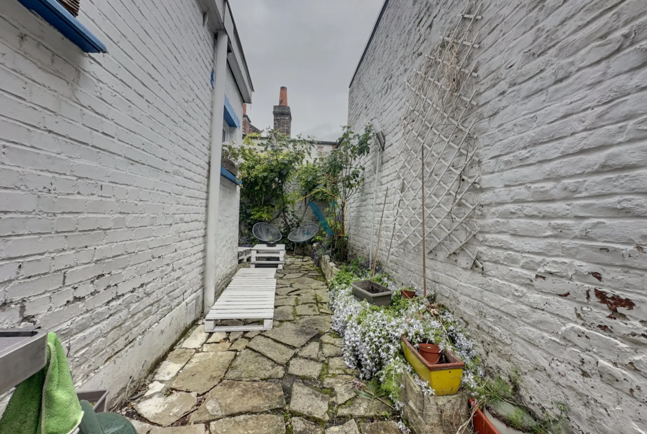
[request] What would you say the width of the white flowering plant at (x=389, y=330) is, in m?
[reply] 0.619m.
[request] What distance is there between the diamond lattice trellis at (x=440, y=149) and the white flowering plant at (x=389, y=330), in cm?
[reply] 128.5cm.
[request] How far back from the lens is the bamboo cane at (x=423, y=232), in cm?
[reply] 218.1cm.
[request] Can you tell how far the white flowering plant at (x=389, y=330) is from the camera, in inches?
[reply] 75.4in.
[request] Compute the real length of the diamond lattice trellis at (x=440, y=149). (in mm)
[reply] 1744mm.
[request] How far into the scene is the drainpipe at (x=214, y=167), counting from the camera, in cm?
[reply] 279.0cm.
